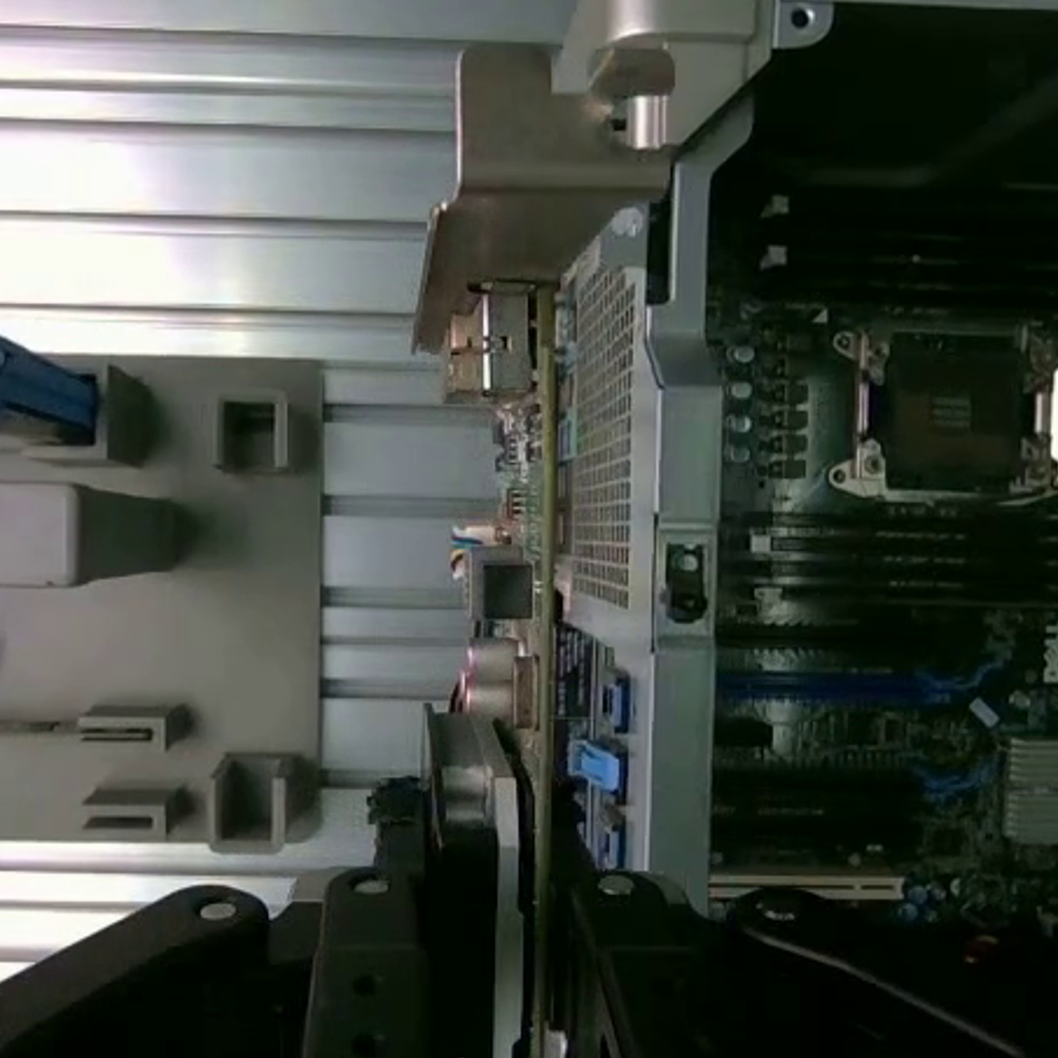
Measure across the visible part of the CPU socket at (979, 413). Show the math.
Real size ≈ 8.1 cm
Edges: (855, 413), (1047, 413)
Size in pixels = 1047 - 855 = 192 px
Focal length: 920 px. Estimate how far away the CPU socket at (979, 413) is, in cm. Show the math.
Distance from the camera = focal length · real size / size in pixels = 920 · 8.1 / 192 = 38.8 cm
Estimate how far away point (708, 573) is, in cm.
23.4
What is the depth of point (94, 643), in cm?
39.6
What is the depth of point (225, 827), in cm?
36.7
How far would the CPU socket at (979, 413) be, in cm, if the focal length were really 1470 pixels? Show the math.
Distance from the camera = focal length · real size / size in pixels = 1470 · 8.1 / 192 = 62.0 cm
